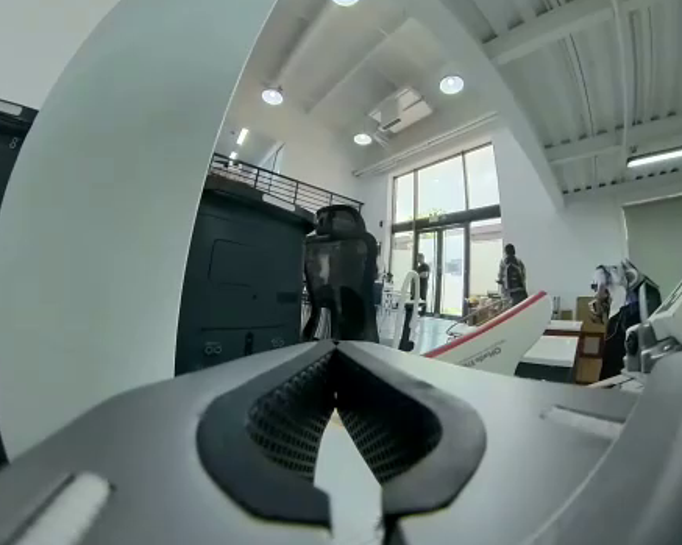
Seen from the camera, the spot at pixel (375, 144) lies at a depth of 673 cm.
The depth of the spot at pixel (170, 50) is 16 cm.
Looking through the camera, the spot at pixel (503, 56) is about 103 cm away.
